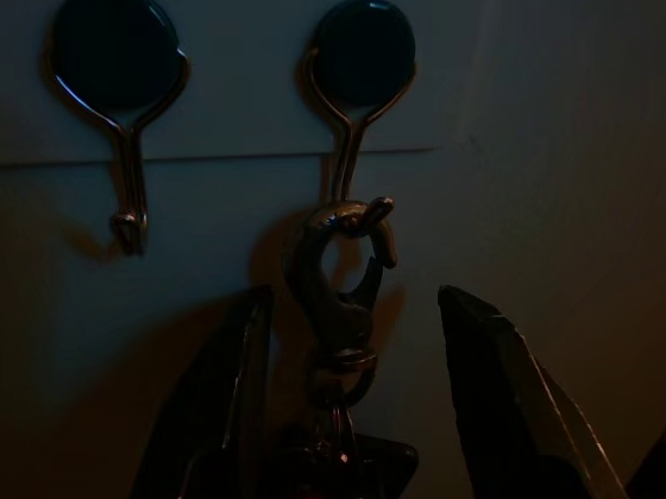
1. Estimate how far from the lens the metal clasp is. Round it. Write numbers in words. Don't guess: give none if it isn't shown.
Twelve centimetres
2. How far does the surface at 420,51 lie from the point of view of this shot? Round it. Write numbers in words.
Ten centimetres
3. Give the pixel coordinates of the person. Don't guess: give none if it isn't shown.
none
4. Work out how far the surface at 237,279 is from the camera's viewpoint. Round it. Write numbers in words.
Eleven centimetres
